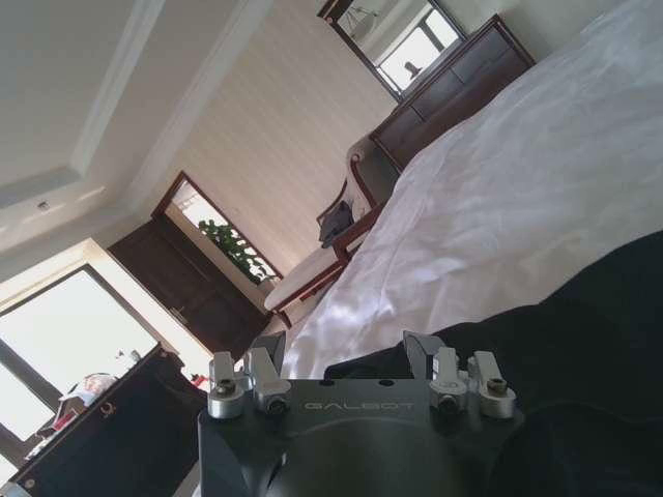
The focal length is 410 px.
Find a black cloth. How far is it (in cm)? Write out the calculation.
Pixel: (337, 222)
Opposite edges: (319, 239), (350, 208)
Apparent span = √((350 - 319)² + (239 - 208)²) = 44 px
Physical span ≈ 40.4 cm
Depth = focal length × physical span / apparent span = 410 × 40.4 / 44 = 376.5 cm
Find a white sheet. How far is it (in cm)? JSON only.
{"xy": [546, 180], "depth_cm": 48.5}
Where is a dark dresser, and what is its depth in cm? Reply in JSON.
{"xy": [480, 67], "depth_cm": 265.5}
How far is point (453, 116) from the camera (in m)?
2.84
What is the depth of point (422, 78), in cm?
318.6
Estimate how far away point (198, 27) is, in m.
3.25
